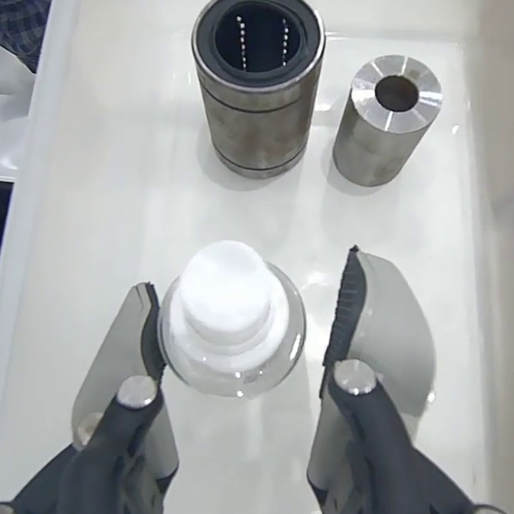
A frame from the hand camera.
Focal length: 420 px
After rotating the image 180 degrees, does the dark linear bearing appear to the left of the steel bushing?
no
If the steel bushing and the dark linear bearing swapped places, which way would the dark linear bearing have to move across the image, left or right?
right
